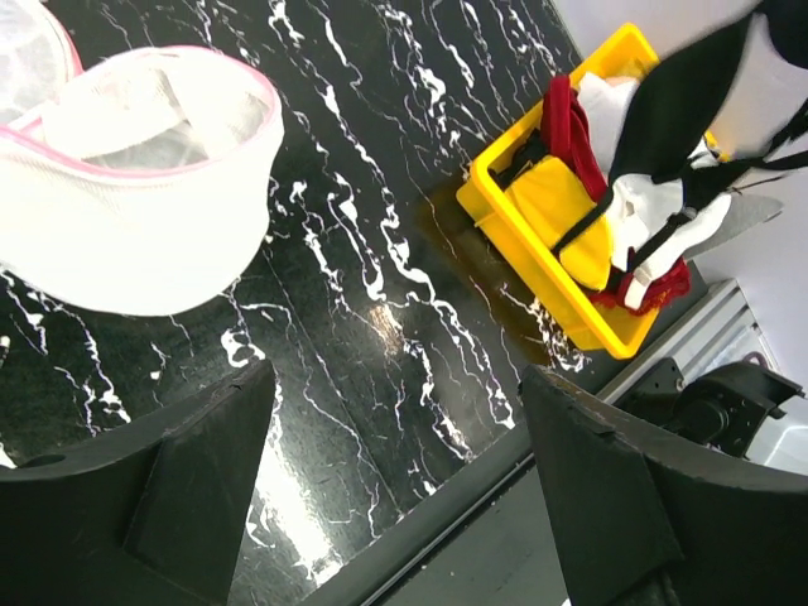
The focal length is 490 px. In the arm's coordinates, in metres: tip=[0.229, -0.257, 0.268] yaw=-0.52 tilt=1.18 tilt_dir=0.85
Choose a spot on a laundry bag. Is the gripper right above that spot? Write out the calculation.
Laundry bag: pixel (135, 173)
Where the gripper would land: (247, 412)
Offset right in the image ≈ -0.089 m
Offset up in the image ≈ 0.109 m
Image right, in the arm's axes = (cos(yaw), sin(yaw)) = (cos(-0.52), sin(-0.52)) = (0.868, -0.497)
Image up, in the arm's axes = (-sin(yaw), cos(yaw)) = (0.497, 0.868)
Move = offset right × image right + offset up × image up = -0.089 × (0.868, -0.497) + 0.109 × (0.497, 0.868) = (-0.023, 0.139) m
Goal = tip + move = (0.229, -0.257) + (-0.023, 0.139) = (0.206, -0.118) m
Distance to move = √((-0.023)² + 0.139²) = 0.141 m
Lined up (within 0.02 m)? 0.141 ≥ 0.02, so no
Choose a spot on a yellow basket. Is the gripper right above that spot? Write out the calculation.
Yellow basket: pixel (596, 327)
Where the gripper would land: (247, 412)
Offset right in the image ≈ 0.305 m
Offset up in the image ≈ 0.089 m
Image right, in the arm's axes = (cos(yaw), sin(yaw)) = (cos(-0.52), sin(-0.52)) = (0.868, -0.497)
Image up, in the arm's axes = (-sin(yaw), cos(yaw)) = (0.497, 0.868)
Move = offset right × image right + offset up × image up = 0.305 × (0.868, -0.497) + 0.089 × (0.497, 0.868) = (0.309, -0.074) m
Goal = tip + move = (0.229, -0.257) + (0.309, -0.074) = (0.538, -0.331) m
Distance to move = √(0.309² + (-0.074)²) = 0.318 m
Lined up (within 0.02 m)? 0.318 ≥ 0.02, so no
